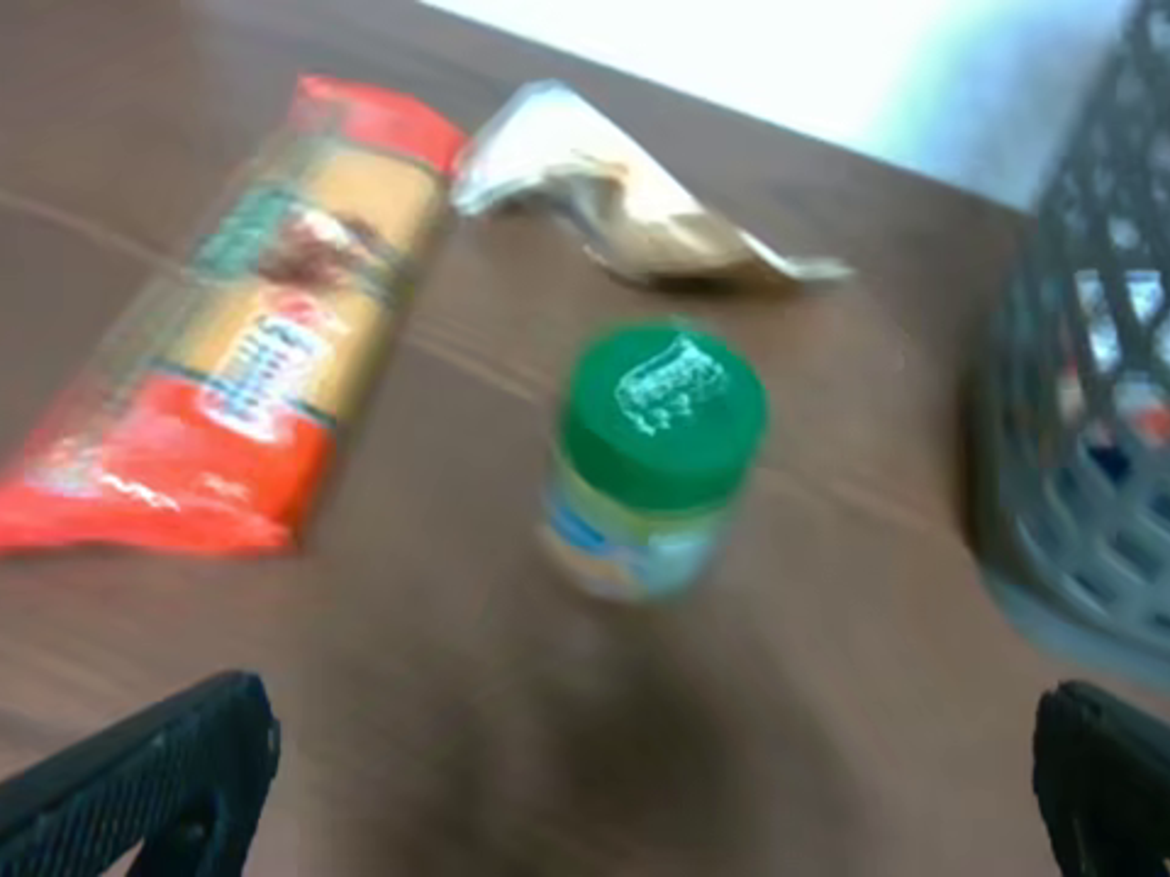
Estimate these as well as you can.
The object referred to as the green-lidded jar at (666,400) is roughly 0.097 meters long.
The photo places the green-lidded jar at (666,400) at a depth of 0.247 meters.
The width across the green-lidded jar at (666,400) works out to 0.058 meters.
